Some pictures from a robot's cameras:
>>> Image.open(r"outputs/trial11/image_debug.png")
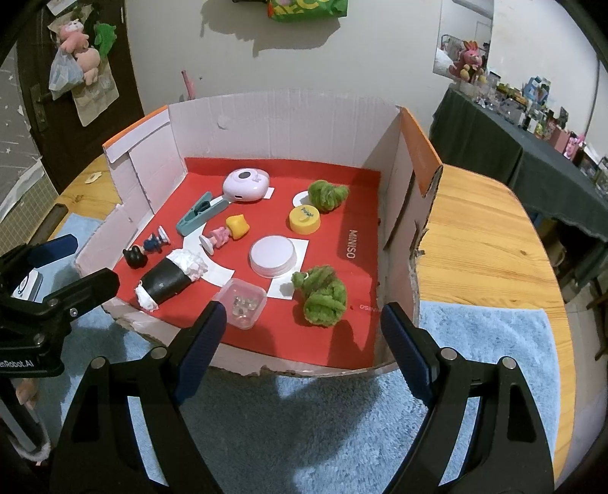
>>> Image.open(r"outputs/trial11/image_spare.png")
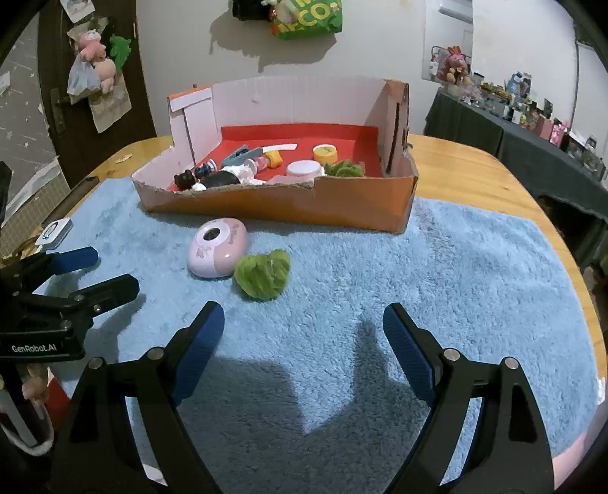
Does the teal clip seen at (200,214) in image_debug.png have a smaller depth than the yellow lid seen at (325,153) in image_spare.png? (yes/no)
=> yes
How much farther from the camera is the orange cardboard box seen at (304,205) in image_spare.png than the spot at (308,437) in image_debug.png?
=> 2.4 inches
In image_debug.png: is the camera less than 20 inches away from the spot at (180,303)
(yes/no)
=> yes
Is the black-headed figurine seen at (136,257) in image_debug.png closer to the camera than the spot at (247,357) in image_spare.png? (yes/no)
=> no
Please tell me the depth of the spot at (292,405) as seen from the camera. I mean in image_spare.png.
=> 3.9 inches
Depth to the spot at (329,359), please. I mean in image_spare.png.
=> 4.6 inches
